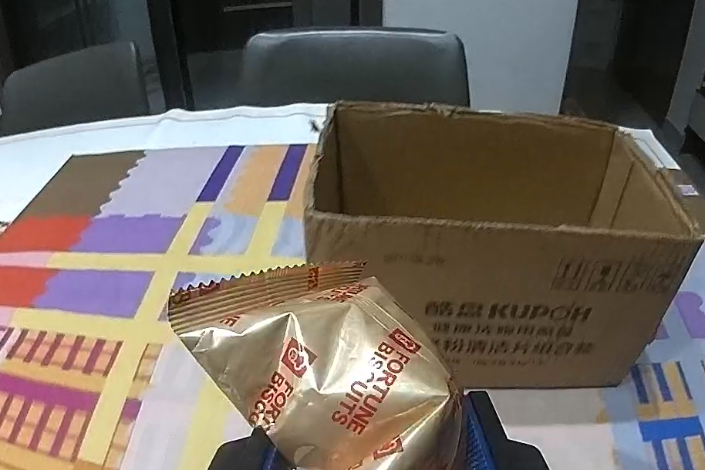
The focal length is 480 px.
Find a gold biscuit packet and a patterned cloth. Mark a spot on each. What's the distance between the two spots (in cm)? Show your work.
Gold biscuit packet: pixel (341, 386), depth ~ 9.1 cm
Patterned cloth: pixel (22, 313), depth ~ 38.1 cm
Gap across the image ~ 35.1 cm
Depth gap = 38.1 - 9.1 = 29.0 cm
Total distance = sqrt(gap across the image**2 + depth gap**2) = sqrt(35.1**2 + 29.0**2) = 45.5 cm
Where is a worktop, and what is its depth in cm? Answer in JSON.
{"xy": [682, 459], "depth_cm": 28.3}
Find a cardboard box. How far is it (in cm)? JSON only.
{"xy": [500, 291], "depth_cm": 26.0}
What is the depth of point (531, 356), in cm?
30.3
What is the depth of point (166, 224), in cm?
47.9
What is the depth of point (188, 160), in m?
0.584
